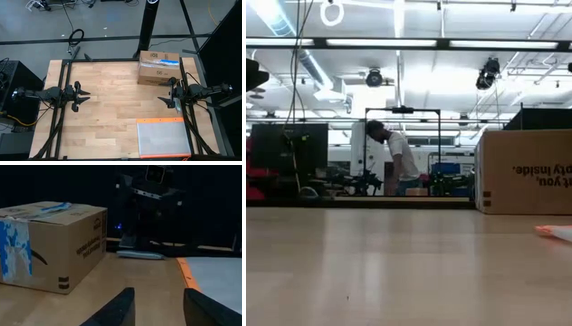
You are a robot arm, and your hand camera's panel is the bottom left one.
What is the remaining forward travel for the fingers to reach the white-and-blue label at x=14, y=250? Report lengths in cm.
33.7 cm
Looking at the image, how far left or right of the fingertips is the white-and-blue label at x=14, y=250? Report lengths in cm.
left 25.9 cm
